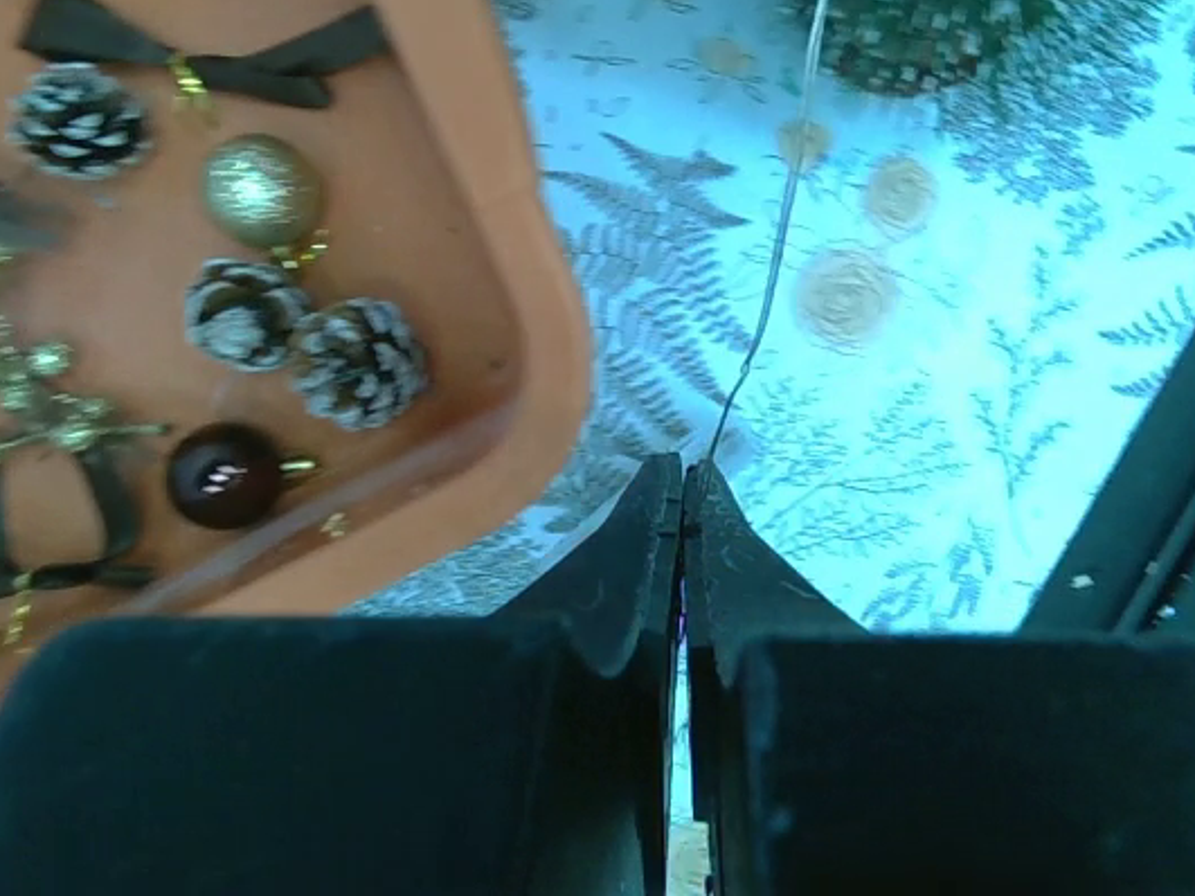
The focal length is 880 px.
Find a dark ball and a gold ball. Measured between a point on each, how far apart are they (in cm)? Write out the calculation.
Dark ball: pixel (223, 476), depth ≈ 28.9 cm
Gold ball: pixel (262, 187), depth ≈ 28.3 cm
Difference in the image plane ≈ 9.6 cm
Depth difference = 28.9 - 28.3 = 0.6 cm
Straight-line distance = √(difference in the image plane² + depth difference²) = √(9.6² + 0.6²) = 9.6 cm
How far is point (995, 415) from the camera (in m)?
0.32
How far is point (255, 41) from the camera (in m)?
0.31
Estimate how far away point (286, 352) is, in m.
0.29
